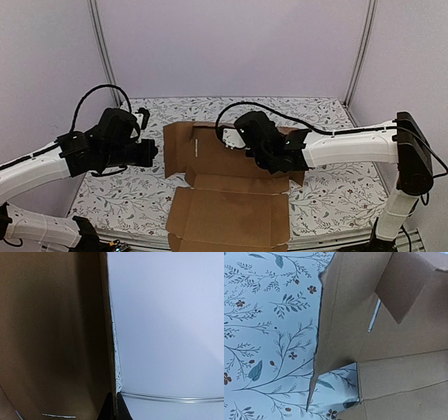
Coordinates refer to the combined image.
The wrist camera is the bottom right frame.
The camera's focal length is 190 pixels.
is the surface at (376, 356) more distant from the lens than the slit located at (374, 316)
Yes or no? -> yes
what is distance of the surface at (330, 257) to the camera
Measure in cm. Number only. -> 37
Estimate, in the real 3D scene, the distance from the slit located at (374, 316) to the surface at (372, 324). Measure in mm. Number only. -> 14
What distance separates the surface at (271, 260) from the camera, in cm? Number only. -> 34
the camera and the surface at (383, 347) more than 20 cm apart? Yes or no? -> yes
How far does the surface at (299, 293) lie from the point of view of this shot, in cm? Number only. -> 33
